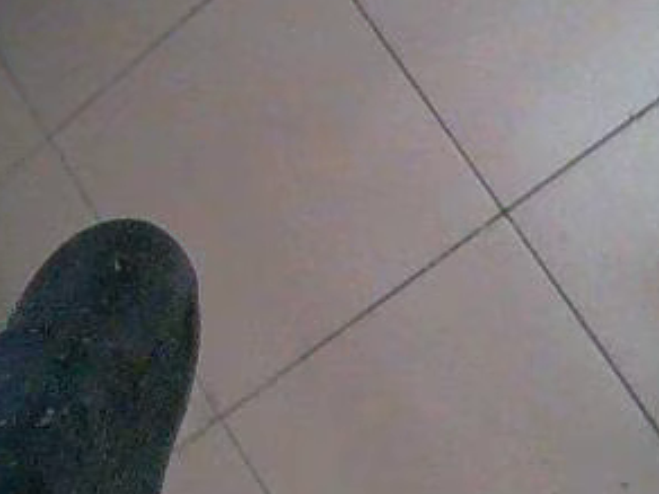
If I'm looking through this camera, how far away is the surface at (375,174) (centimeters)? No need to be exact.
73 cm.
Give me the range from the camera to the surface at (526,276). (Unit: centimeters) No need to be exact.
68 cm.
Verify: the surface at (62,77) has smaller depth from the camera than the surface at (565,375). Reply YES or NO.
NO.
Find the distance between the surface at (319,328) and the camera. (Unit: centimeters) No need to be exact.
75 cm.
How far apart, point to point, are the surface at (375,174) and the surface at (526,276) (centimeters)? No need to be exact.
15 cm.
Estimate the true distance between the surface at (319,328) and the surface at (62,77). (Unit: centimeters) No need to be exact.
34 cm.
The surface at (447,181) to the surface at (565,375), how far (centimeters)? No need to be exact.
17 cm.
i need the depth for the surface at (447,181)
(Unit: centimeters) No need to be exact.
71 cm.
